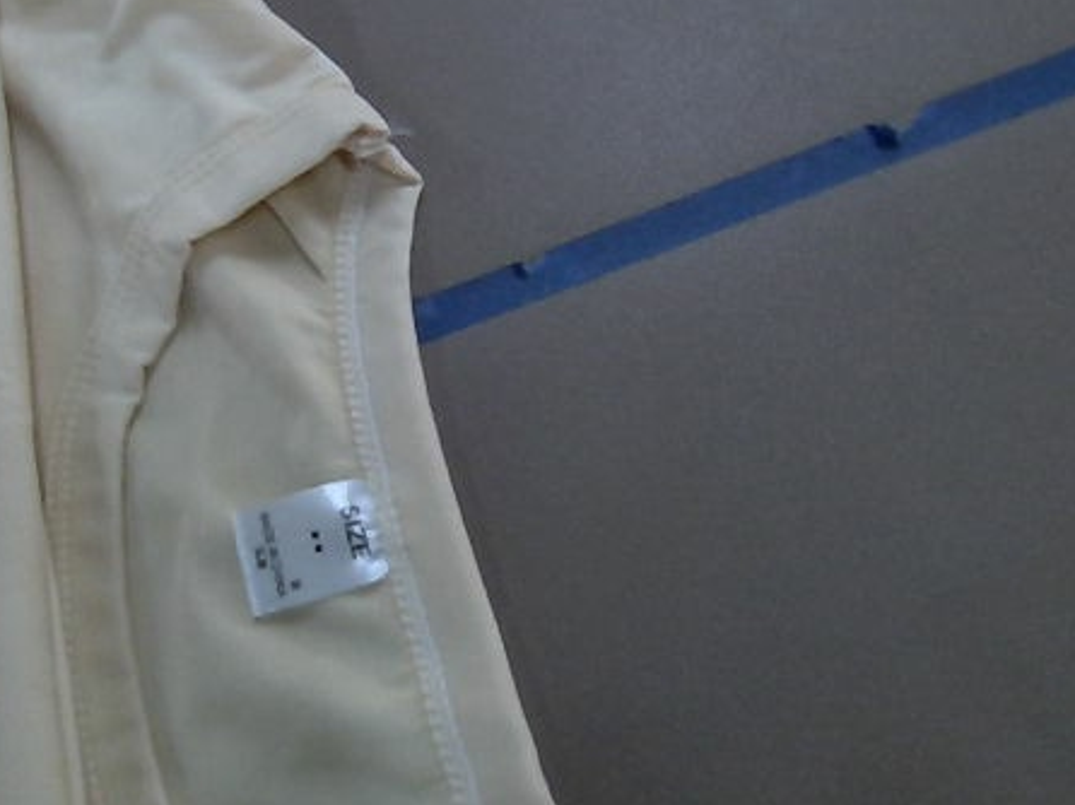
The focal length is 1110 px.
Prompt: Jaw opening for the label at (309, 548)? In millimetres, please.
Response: Roughly 26 millimetres.

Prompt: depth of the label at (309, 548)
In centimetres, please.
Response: Roughly 20.4 centimetres.

